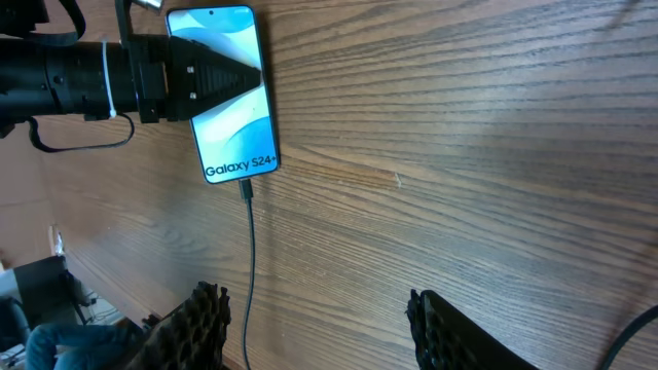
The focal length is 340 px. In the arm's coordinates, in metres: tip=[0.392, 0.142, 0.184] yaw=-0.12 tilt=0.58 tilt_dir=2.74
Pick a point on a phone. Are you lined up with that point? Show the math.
Phone: at (233, 127)
Going straight down, the gripper lands at: (464, 172)
Error right in the image ≈ -0.210 m
Error up in the image ≈ 0.022 m
Image right, in the arm's axes = (cos(yaw), sin(yaw)) = (cos(-0.12), sin(-0.12)) = (0.993, -0.120)
Image up, in the arm's axes = (-sin(yaw), cos(yaw)) = (0.120, 0.993)
Move = error right × image right + error up × image up = -0.210 × (0.993, -0.120) + 0.022 × (0.120, 0.993) = (-0.206, 0.047) m
Goal = tip + move = (0.392, 0.142) + (-0.206, 0.047) = (0.186, 0.189) m
Distance to move = √((-0.206)² + 0.047²) = 0.211 m
Lined up (within 0.02 m)? 0.211 ≥ 0.02, so no
